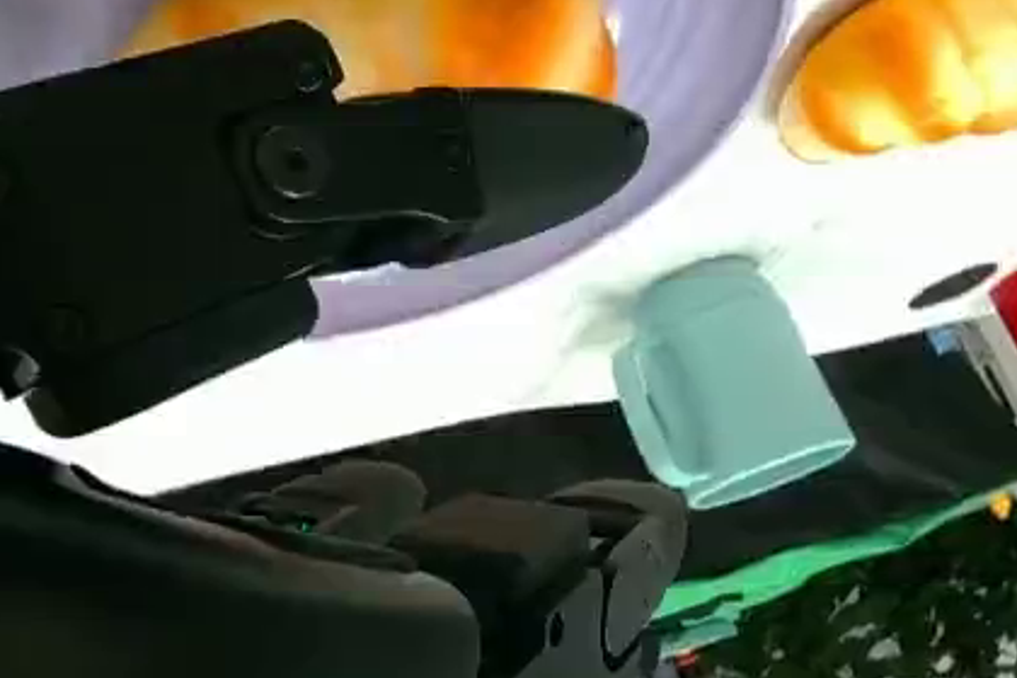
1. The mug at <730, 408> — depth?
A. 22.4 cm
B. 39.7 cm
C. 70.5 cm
B. 39.7 cm
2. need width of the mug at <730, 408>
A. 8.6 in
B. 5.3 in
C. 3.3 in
C. 3.3 in
